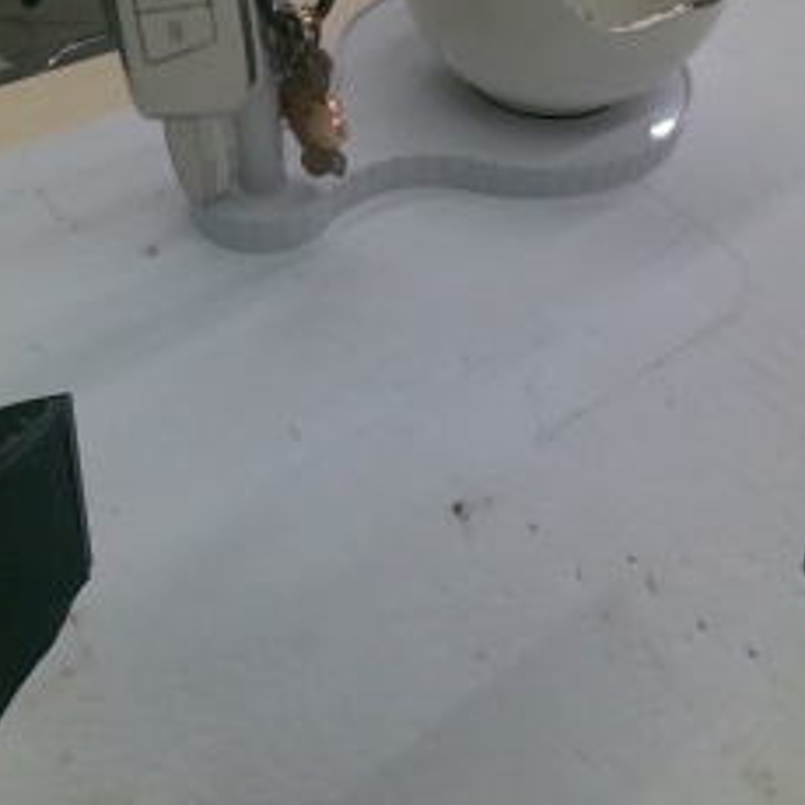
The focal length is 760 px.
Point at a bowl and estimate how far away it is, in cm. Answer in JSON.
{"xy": [575, 22], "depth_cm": 27.0}
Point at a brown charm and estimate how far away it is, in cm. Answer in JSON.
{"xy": [309, 96], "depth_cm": 26.3}
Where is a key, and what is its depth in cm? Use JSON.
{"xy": [187, 36], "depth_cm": 21.8}
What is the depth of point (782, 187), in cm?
33.1
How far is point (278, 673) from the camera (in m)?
0.200
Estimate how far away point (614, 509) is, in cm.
23.3
